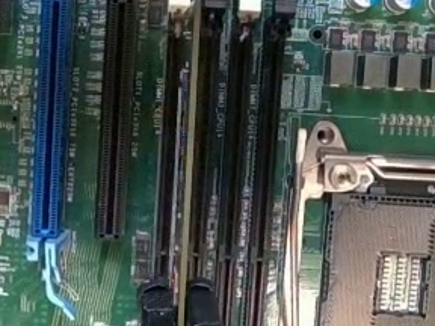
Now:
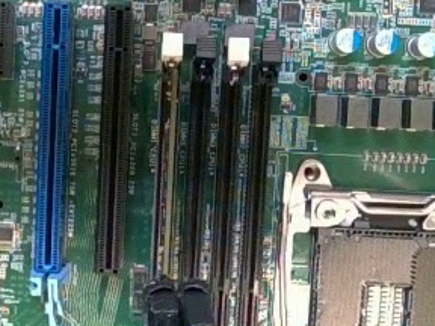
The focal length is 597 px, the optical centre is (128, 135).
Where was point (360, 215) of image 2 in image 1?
[376, 180]
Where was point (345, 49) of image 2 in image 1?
[362, 3]
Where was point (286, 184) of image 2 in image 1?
[298, 148]
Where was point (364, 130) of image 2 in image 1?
[382, 91]
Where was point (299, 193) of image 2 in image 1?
[312, 157]
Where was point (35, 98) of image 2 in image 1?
[34, 55]
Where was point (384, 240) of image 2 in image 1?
[401, 208]
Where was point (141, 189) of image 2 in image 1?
[144, 151]
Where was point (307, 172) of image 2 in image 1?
[320, 135]
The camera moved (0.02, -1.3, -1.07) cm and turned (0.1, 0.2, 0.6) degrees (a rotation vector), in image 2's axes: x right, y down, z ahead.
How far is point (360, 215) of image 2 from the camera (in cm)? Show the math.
Match in image 1: (376, 180)
Lens distortion: small
Without the rotation = (376, 180) rotated by (-0.1, -0.2, -0.6) degrees = (374, 178)
Shift in y = 178 - 215 = -37 px
Pixels from centre = 178 - 135 = 43 px
Depth = (focal length × move down - pixels from centre × move ahead) / shift = (597 × (-1.3) - 43 × (-1.07)) / (-37) = (-776.1 - (-46.01)) / (-37) = -730.09 / (-37) = 19.7 cm
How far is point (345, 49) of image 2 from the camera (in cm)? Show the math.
Match in image 1: (362, 3)
Lens distortion: small
Without the rotation = (362, 3) rotated by (-0.1, -0.2, -0.6) degrees = (358, 2)
Shift in y = 2 - 49 = -47 px
Pixels from centre = 2 - 135 = -133 px
Depth = (focal length × move down - pixels from centre × move ahead) / shift = (597 × (-1.3) - (-133) × (-1.07)) / (-47) = (-776.1 - 142.31) / (-47) = -918.41 / (-47) = 19.5 cm
